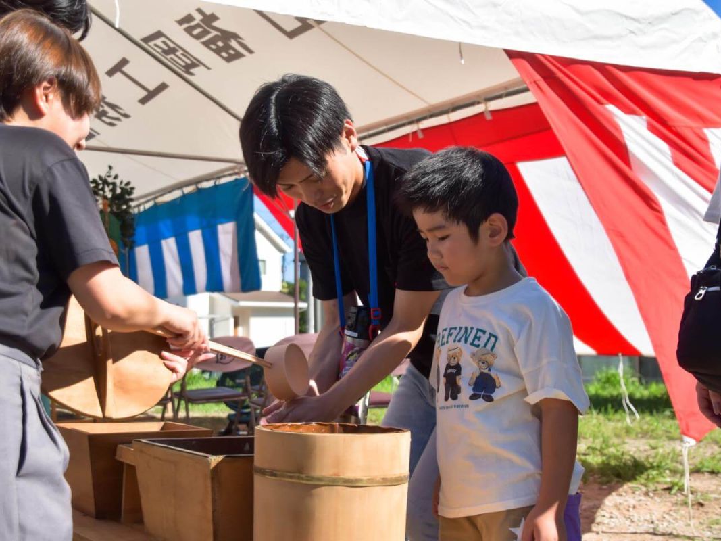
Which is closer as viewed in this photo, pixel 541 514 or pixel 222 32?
pixel 541 514

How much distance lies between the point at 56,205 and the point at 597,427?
616 centimetres

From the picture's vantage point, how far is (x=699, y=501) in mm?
4048

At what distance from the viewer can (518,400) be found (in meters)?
1.48

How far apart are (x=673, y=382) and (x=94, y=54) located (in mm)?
3921

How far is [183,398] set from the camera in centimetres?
642

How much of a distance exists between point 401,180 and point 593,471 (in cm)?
361

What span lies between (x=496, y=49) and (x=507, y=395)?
277 centimetres

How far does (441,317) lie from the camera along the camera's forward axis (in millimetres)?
1690

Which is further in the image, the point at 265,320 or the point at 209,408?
the point at 265,320

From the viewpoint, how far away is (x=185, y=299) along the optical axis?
2529 centimetres

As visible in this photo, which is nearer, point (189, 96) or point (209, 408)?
point (189, 96)

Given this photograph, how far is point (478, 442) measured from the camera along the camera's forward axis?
1479mm

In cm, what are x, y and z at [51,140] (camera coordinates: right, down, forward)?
(-47, -20, 122)

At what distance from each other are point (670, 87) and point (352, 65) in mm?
1770

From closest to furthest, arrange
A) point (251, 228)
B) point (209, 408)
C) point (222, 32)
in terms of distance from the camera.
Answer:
point (222, 32), point (251, 228), point (209, 408)

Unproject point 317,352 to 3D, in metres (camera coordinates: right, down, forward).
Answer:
(-0.11, 0.21, 2.06)

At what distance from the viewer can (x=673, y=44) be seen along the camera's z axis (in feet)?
10.1

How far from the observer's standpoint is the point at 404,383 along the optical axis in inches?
76.3

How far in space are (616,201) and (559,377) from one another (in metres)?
1.83

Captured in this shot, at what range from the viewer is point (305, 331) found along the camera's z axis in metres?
23.5

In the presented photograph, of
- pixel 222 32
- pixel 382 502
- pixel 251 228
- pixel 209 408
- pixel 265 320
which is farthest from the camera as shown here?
pixel 265 320

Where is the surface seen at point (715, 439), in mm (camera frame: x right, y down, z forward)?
(2657, 1263, 6041)
